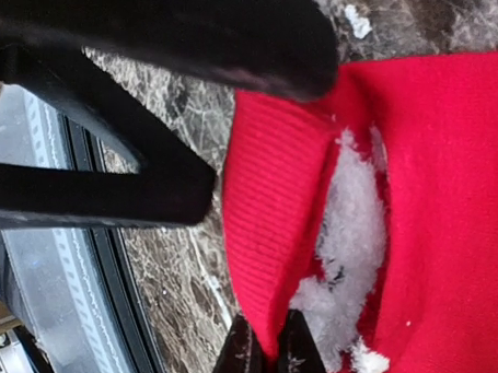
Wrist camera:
(1) Estimate the straight-line distance from the gripper tips to the red fabric near [497, 309]. In millimetres, please. Digits only.
Solution: 49
